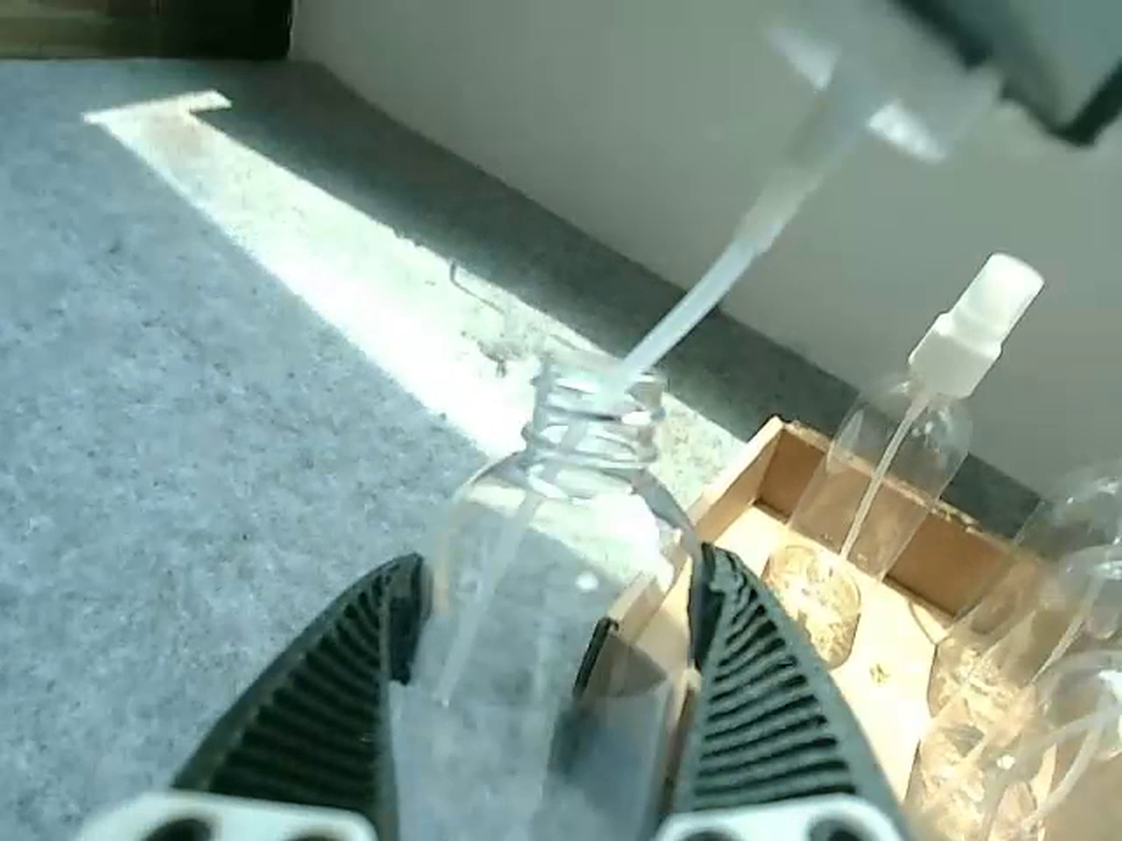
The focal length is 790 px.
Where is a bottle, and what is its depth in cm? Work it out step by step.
Pixel: (901, 437)
Edge pixels: (868, 392), (965, 458)
Size in pixels = sqrt((965 - 868)^2 + (458 - 392)^2) = 117 px
Real size ≈ 3.9 cm
Depth = focal length * real size / size in pixels = 790 * 3.9 / 117 = 26.3 cm
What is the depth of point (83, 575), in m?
0.244
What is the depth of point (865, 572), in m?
0.310
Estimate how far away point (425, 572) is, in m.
0.122
